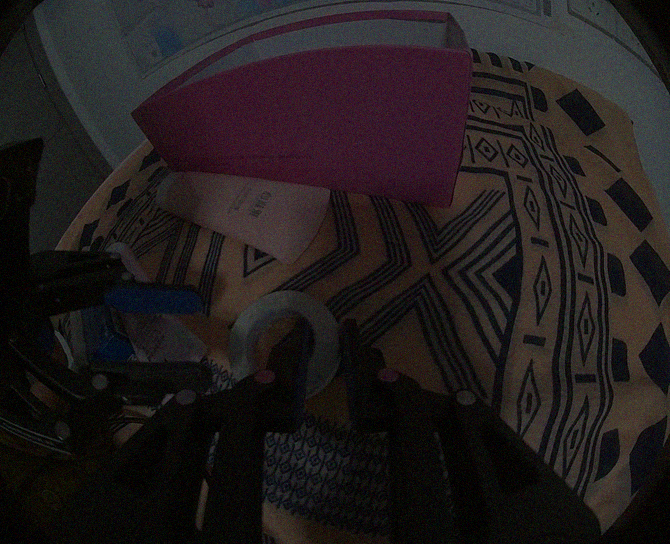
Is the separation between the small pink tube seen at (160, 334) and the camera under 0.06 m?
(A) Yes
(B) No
B
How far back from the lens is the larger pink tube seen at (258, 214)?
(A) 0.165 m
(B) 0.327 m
A
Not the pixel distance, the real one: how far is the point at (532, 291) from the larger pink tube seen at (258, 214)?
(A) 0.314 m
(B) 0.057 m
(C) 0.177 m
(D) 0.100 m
C
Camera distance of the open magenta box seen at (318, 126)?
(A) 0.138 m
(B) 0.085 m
A
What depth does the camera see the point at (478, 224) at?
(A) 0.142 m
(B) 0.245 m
A
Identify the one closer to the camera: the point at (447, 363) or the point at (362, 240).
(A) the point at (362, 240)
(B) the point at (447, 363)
B
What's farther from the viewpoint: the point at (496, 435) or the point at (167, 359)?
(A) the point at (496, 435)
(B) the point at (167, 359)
B
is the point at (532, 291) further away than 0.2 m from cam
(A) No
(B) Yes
A
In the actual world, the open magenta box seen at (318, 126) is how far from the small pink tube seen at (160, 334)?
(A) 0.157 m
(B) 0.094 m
A
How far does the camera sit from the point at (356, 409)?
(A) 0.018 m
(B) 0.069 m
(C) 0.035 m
B
